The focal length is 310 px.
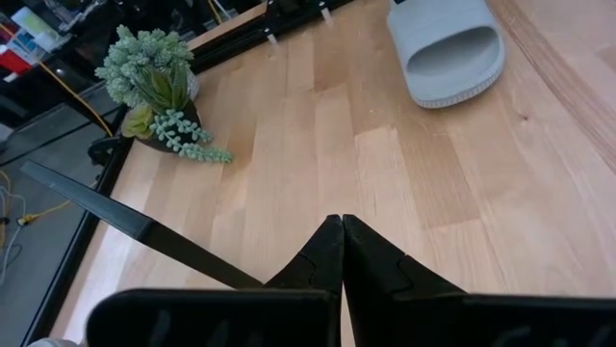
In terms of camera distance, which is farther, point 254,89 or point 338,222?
point 254,89

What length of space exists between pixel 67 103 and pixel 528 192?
3.576 metres

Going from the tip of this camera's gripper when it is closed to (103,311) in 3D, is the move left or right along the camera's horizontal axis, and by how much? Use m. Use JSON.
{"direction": "left", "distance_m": 0.034}

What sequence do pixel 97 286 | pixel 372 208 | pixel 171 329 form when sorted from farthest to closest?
pixel 97 286, pixel 372 208, pixel 171 329

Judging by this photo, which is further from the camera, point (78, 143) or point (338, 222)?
point (78, 143)

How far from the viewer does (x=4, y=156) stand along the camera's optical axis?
444.2cm

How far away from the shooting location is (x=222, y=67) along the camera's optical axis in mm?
633

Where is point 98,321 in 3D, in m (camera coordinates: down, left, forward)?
(0.017, 0.025, 0.036)

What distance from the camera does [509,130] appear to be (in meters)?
0.288

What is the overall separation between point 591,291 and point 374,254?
218mm

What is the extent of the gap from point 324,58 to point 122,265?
420 millimetres

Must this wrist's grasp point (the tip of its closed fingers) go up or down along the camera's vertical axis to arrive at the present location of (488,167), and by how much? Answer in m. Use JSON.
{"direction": "up", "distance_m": 0.028}

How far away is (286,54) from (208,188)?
11.00 inches

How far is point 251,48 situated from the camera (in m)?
0.625

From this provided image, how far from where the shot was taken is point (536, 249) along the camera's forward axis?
0.744 ft

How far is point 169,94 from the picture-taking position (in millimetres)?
459

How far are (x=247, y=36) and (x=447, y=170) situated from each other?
1.652 feet

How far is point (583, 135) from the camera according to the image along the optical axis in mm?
256

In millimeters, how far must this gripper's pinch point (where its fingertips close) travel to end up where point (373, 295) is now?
43

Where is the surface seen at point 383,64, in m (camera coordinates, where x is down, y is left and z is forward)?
(-0.153, -0.099, 0.420)

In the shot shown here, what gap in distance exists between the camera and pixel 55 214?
9.302 feet

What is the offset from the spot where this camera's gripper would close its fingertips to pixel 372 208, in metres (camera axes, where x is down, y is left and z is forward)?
(0.011, -0.050, 0.196)

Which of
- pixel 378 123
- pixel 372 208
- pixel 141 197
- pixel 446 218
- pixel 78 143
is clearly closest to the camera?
pixel 446 218

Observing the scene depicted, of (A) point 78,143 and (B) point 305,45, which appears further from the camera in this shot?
(A) point 78,143

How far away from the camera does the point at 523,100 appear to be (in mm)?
299

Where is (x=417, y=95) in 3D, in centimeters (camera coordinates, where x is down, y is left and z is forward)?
(-8.8, -11.5, 33.4)

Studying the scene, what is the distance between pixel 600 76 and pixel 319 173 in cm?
27.9
